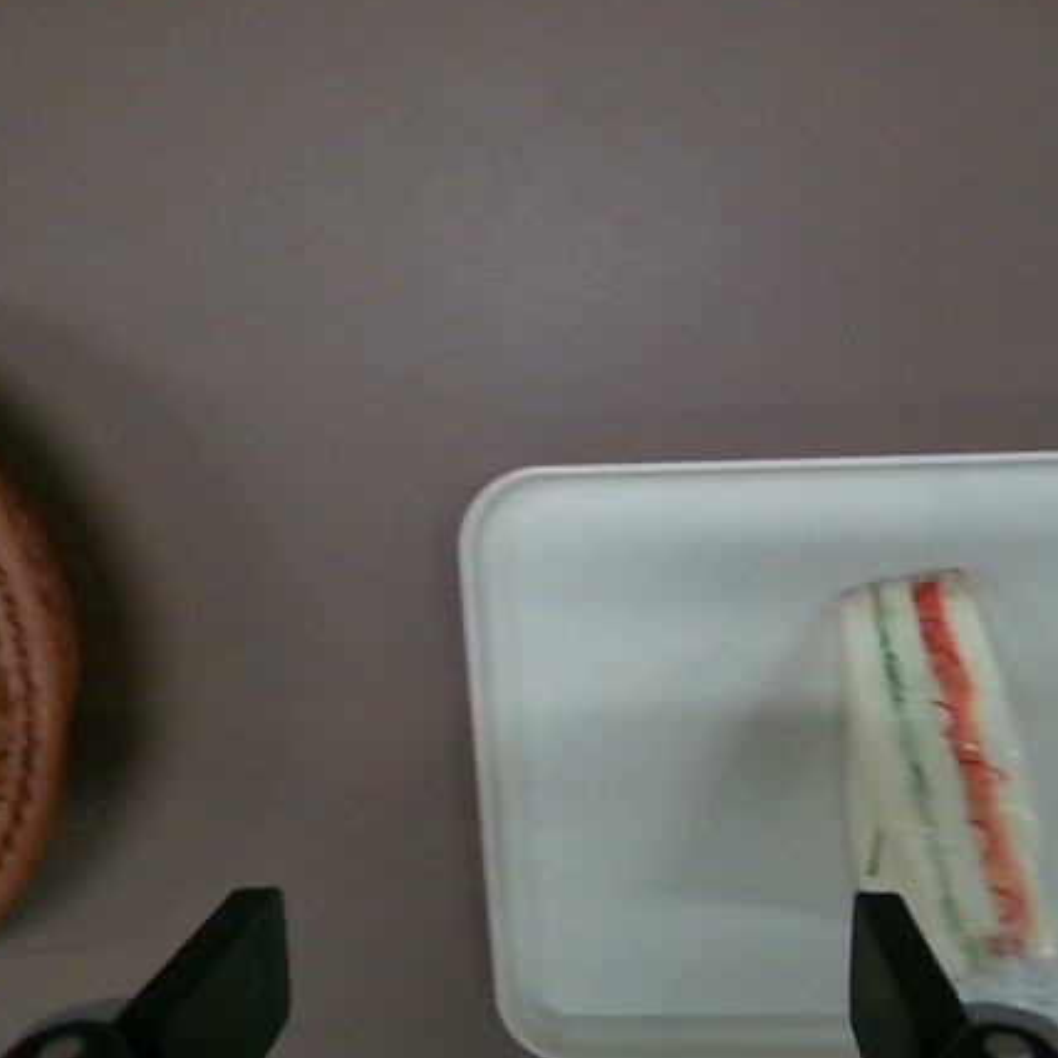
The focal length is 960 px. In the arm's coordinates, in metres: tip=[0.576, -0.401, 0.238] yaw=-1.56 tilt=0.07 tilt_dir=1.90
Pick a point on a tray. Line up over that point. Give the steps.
Tray: pixel (667, 633)
Going straight down, the gripper lands at: (654, 618)
Gap right in the picture ≈ 0.005 m
Gap up in the picture ≈ -0.006 m
Picture right, in the arm's axes = (cos(yaw), sin(yaw)) = (cos(-1.56), sin(-1.56)) = (0.011, -1.000)
Picture up, in the arm's axes = (-sin(yaw), cos(yaw)) = (1.000, 0.011)
Move = gap right × picture right + gap up × picture up = 0.005 × (0.011, -1.000) + (-0.006) × (1.000, 0.011) = (-0.006, -0.005) m
Goal = tip + move = (0.576, -0.401) + (-0.006, -0.005) = (0.570, -0.406) m
Distance to move = √((-0.006)² + (-0.005)²) = 0.008 m
Already lined up (within 0.02 m)? 0.008 < 0.02, so yes
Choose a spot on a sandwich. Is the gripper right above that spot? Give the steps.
Sandwich: pixel (952, 769)
Going straight down, the gripper lands at: (654, 618)
Gap right in the picture ≈ 0.107 m
Gap up in the picture ≈ -0.041 m
Picture right, in the arm's axes = (cos(yaw), sin(yaw)) = (cos(-1.56), sin(-1.56)) = (0.011, -1.000)
Picture up, in the arm's axes = (-sin(yaw), cos(yaw)) = (1.000, 0.011)
Move = gap right × picture right + gap up × picture up = 0.107 × (0.011, -1.000) + (-0.041) × (1.000, 0.011) = (-0.040, -0.107) m
Goal = tip + move = (0.576, -0.401) + (-0.040, -0.107) = (0.536, -0.508) m
Distance to move = √((-0.040)² + (-0.107)²) = 0.114 m
Lined up (within 0.02 m)? 0.114 ≥ 0.02, so no
